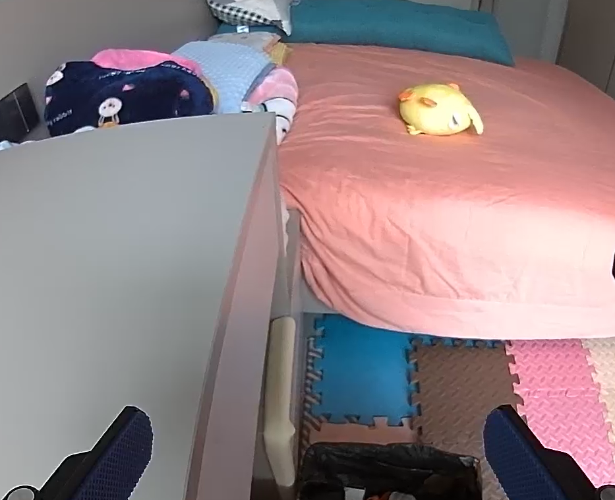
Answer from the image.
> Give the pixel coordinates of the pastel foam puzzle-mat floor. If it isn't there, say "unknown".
(569, 406)
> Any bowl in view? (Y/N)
N
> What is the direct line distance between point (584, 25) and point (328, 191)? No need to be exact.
298 cm
